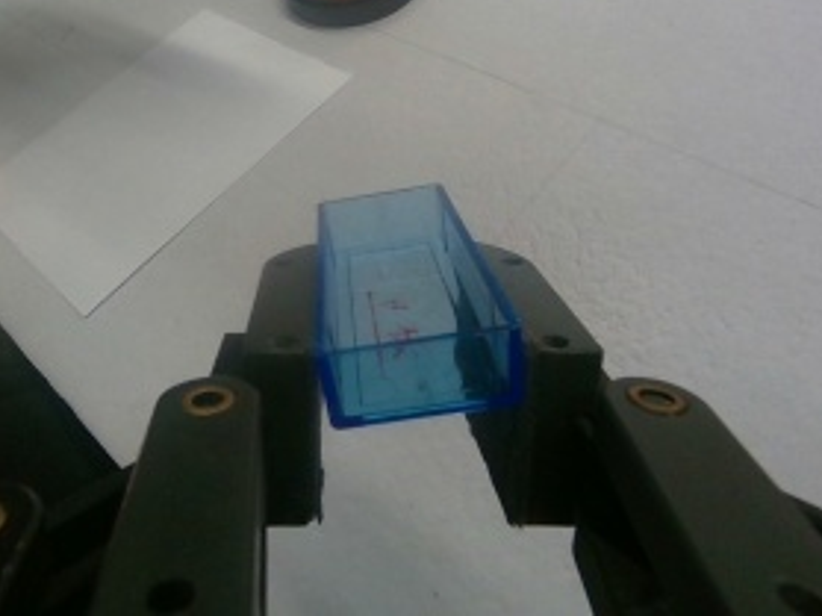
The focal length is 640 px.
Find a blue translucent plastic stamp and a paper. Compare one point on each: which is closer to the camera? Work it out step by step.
Blue translucent plastic stamp: at (458, 375), depth ~ 7.6 cm
Paper: at (116, 178), depth ~ 27.0 cm
Comparison: 7.6 < 27.0
Closer to the camera: blue translucent plastic stamp
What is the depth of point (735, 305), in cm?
18.6
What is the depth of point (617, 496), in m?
0.065
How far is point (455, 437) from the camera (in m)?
0.181
